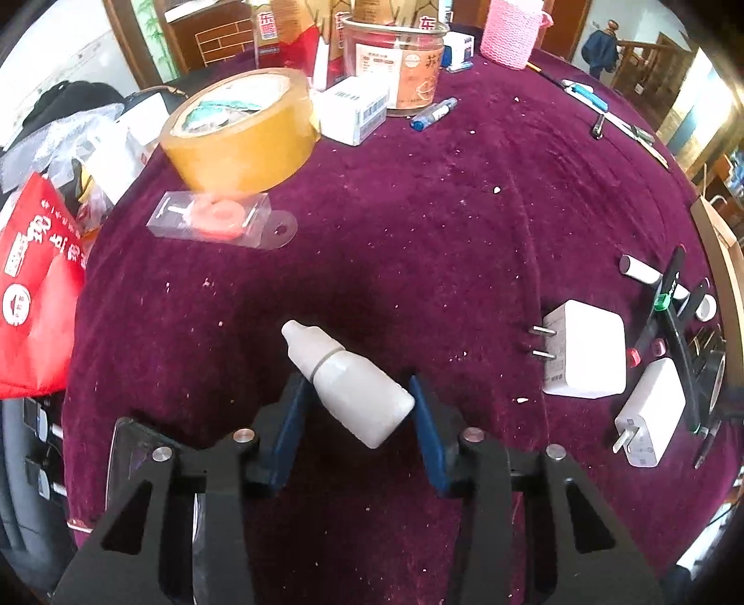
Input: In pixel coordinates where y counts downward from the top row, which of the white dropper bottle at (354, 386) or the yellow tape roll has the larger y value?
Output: the white dropper bottle
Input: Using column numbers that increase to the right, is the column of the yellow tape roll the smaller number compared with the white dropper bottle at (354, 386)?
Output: yes
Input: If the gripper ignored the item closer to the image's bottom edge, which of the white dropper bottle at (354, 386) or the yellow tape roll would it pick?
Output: the yellow tape roll
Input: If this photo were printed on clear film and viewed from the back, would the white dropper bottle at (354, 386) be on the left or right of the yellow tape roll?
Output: left
